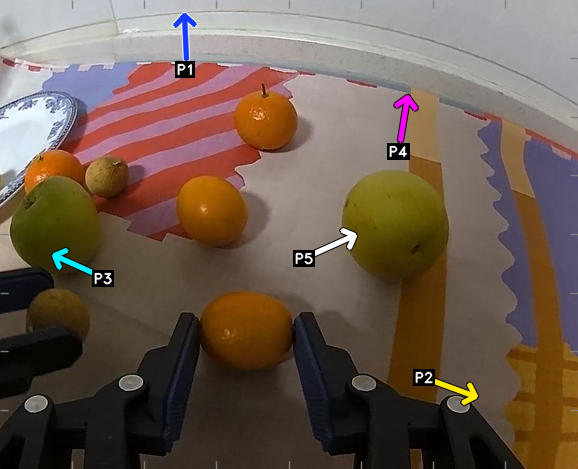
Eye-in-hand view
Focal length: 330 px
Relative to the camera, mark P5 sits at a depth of 13.9 centimetres.
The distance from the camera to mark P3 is 12.2 centimetres.
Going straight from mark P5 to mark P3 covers 13.7 centimetres.
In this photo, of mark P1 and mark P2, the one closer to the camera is mark P2.
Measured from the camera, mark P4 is 24.3 centimetres away.
